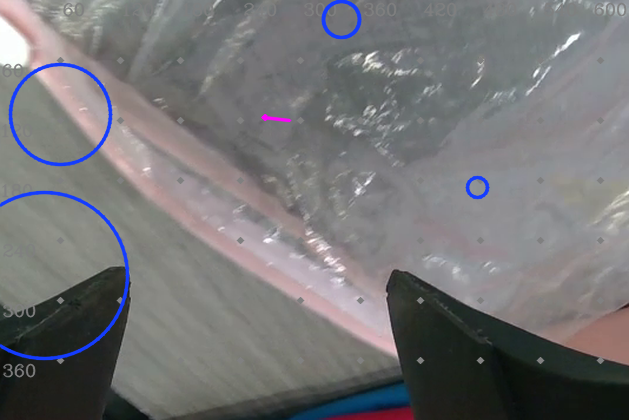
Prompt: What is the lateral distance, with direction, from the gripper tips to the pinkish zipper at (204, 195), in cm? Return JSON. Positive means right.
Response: {"right_cm": -2.0}

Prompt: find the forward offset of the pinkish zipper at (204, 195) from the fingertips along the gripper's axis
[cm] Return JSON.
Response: {"answer_cm": 4.0}

